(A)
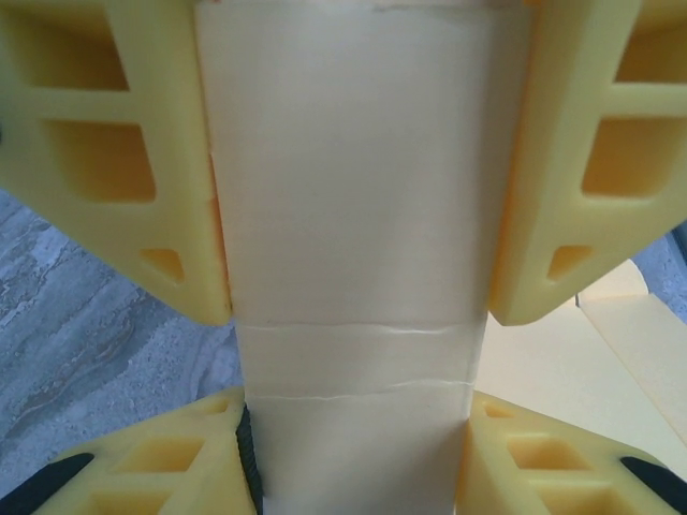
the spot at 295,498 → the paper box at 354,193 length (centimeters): 6.2
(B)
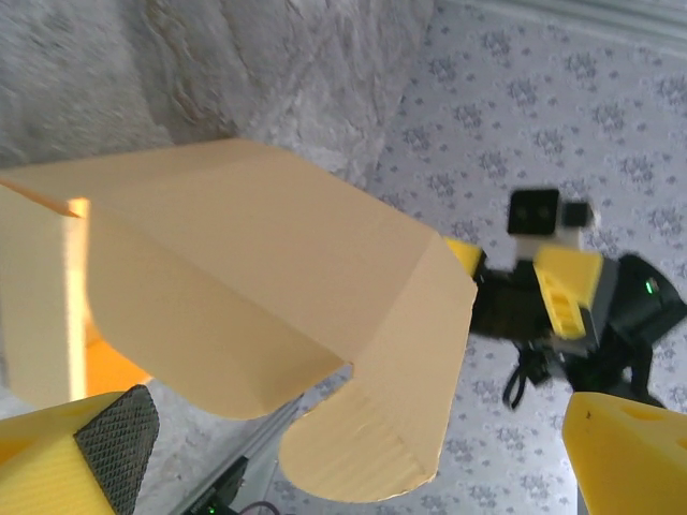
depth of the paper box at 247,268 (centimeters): 13.7
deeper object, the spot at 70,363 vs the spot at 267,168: spot at 267,168
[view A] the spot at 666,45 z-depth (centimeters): 4.5
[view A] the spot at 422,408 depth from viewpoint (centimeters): 7.4
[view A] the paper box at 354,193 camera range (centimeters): 5.9
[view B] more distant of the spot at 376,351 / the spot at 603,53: spot at 603,53
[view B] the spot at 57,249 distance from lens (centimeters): 13.6
